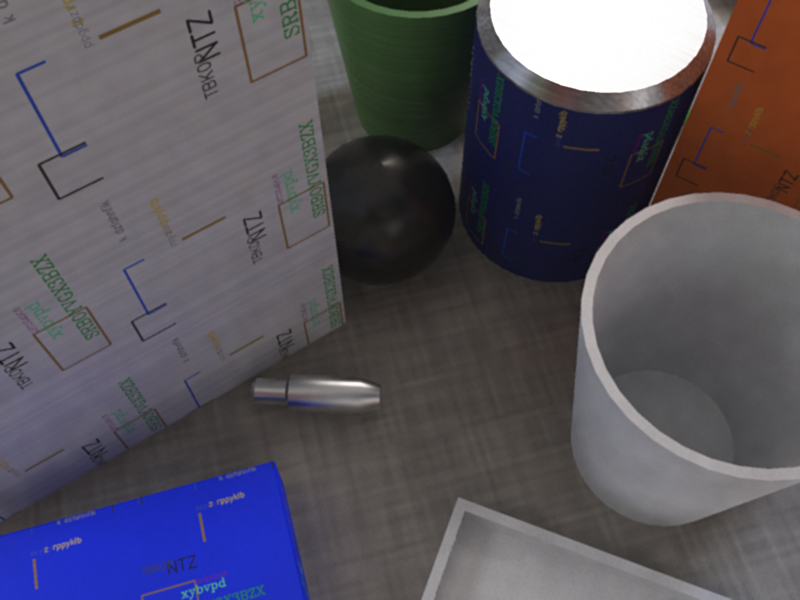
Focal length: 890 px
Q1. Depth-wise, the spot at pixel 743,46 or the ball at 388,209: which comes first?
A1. the spot at pixel 743,46

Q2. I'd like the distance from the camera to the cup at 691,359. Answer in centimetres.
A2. ~32.1 cm

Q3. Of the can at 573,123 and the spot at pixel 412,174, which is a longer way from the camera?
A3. the spot at pixel 412,174

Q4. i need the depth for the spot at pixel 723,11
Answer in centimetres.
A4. ~42.5 cm

